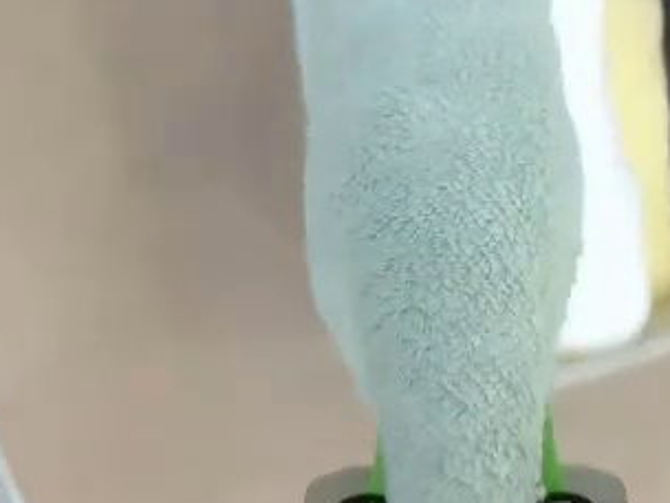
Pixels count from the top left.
In the real scene, point (225, 254) and the yellow roll at (644, 126) are separated by 29.6 cm, point to point.
The camera is separated from the yellow roll at (644, 126) by 47.1 cm.
The estimated distance from point (534, 338) to point (364, 142) is 4.0 cm.
Point (225, 254) lies at roughly 56.3 cm from the camera.
Measured from the camera, point (161, 501) is 61.1 cm away.
Point (161, 501) and point (362, 1) sit about 55.5 cm from each other.
The picture puts point (362, 1) at a depth of 13.3 cm.
